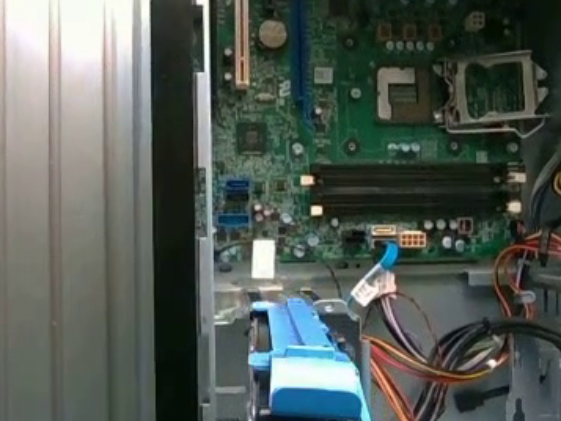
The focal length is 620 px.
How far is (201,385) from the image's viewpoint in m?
0.28

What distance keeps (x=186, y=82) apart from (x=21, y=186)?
220 mm

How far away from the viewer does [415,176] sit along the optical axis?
0.44m

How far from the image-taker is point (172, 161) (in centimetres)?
27.6

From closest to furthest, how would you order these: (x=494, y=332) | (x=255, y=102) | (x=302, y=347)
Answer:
1. (x=302, y=347)
2. (x=494, y=332)
3. (x=255, y=102)

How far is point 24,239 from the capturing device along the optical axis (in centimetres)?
43.9

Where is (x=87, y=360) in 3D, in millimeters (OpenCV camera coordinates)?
(-139, 108, 442)

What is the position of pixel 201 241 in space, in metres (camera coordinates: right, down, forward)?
(-0.036, 0.014, 0.283)

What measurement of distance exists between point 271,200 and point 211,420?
0.609ft

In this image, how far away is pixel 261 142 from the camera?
437 mm

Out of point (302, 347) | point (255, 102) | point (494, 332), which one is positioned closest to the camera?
point (302, 347)

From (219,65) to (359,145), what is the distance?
0.11 meters

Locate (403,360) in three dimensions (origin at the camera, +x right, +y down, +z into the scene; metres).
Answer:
(0.076, 0.093, 0.387)

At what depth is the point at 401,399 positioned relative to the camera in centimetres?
38.6

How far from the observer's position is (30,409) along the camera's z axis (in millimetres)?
437

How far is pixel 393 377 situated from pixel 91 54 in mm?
314

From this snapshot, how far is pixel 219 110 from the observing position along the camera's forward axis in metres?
0.43

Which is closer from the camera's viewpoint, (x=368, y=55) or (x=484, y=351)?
(x=484, y=351)

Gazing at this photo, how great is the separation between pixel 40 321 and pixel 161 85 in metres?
0.24

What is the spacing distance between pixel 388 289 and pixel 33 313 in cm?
25.2

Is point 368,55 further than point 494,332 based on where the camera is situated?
Yes

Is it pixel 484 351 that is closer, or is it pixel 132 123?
pixel 484 351

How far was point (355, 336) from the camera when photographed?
1.024ft
